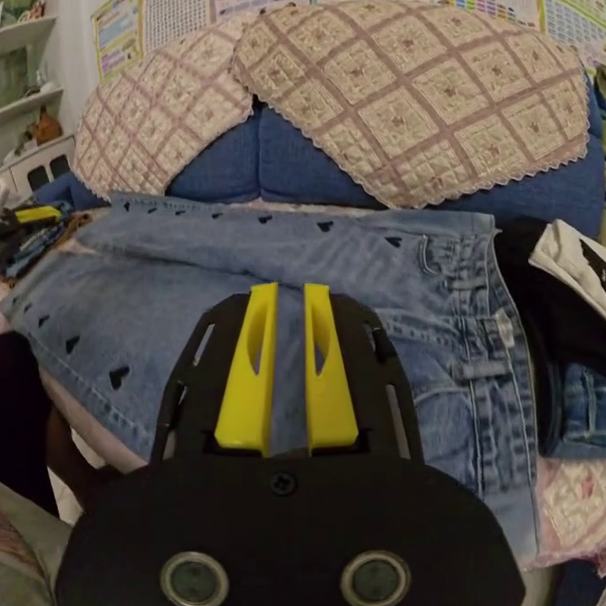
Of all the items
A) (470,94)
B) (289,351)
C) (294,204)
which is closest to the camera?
(289,351)

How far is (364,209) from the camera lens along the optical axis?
80.8 centimetres

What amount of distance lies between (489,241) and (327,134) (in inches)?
22.10

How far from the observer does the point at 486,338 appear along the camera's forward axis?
370 mm

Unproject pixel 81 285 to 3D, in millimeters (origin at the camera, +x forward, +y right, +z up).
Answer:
(622, -699, 45)

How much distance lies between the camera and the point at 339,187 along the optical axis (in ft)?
2.539

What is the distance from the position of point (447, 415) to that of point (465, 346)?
0.127 meters

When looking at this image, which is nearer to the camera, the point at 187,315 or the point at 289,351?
the point at 289,351

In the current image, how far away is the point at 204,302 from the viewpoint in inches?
21.07

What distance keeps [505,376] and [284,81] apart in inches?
40.54

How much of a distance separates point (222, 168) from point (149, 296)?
611mm

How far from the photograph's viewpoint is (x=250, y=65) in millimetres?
701

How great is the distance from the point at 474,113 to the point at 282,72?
657 mm

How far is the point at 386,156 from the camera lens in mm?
659

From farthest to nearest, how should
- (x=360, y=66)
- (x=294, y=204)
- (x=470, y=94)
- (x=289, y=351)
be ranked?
(x=294, y=204) → (x=360, y=66) → (x=470, y=94) → (x=289, y=351)

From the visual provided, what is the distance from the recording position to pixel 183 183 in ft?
3.063

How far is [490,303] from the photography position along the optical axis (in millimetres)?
410

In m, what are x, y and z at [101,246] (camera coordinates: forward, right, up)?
(0.775, -0.769, 0.203)

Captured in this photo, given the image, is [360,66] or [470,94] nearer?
[470,94]

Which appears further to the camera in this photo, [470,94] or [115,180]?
[115,180]

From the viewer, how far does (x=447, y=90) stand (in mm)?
524

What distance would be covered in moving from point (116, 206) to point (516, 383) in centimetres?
164.3

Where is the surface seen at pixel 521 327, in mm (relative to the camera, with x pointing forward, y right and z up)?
(344, 376, -47)
